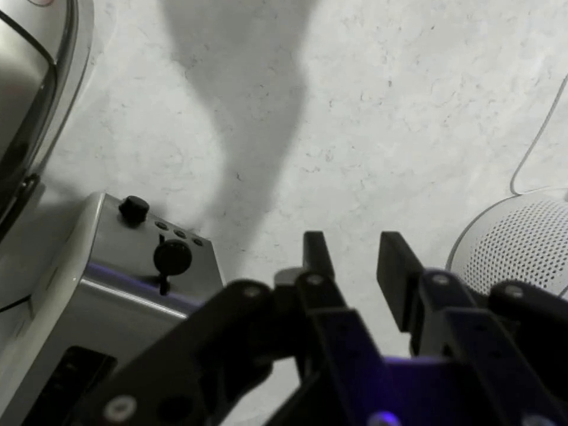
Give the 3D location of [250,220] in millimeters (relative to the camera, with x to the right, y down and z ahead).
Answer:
(-42, 10, 538)

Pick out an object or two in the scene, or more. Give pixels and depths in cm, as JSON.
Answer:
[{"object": "toaster lever", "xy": [173, 257], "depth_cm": 35.9}, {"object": "white perforated cylinder", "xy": [536, 242], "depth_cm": 54.7}]

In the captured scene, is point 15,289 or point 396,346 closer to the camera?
point 15,289

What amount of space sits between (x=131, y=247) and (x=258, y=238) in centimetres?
19.8

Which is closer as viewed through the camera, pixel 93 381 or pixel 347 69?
pixel 93 381

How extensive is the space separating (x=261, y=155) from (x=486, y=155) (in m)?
0.31

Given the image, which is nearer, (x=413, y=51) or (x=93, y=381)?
(x=93, y=381)

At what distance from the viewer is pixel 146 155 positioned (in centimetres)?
46.9

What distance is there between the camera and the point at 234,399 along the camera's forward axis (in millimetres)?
114

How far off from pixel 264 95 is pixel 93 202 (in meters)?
0.21

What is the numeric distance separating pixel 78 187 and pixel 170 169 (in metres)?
0.10

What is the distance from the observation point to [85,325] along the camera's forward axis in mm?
322

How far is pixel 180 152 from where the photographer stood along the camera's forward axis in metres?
0.48

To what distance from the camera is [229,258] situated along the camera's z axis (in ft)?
1.81

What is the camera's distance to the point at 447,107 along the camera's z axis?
0.55 metres

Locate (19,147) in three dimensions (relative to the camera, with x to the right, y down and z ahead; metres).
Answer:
(-0.172, -0.042, 0.278)

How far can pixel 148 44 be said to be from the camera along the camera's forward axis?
1.398 ft

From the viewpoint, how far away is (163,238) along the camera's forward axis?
437mm
